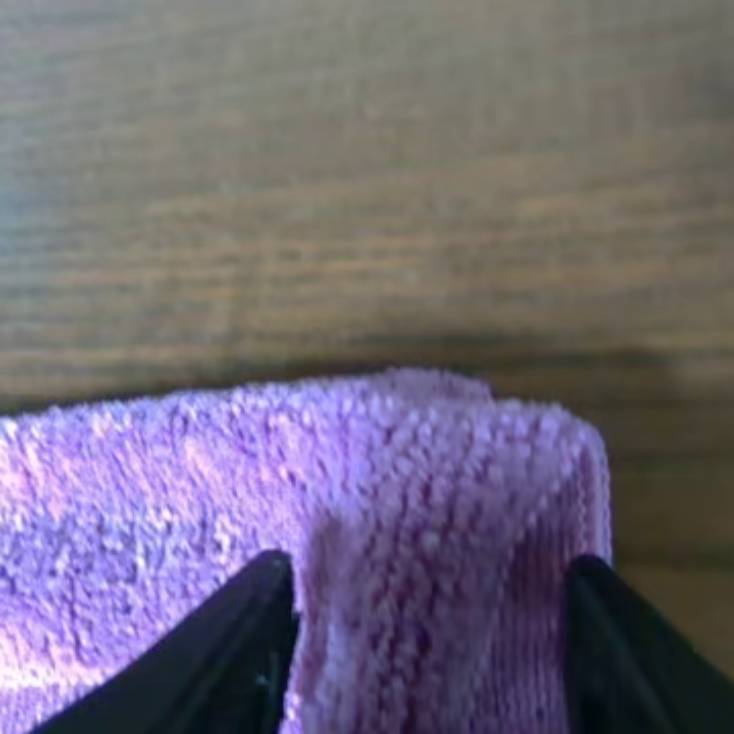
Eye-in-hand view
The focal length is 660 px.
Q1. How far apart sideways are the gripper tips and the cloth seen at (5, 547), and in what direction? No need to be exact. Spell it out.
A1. left: seventy-eight millimetres

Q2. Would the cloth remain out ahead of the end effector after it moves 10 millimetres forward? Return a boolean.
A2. true

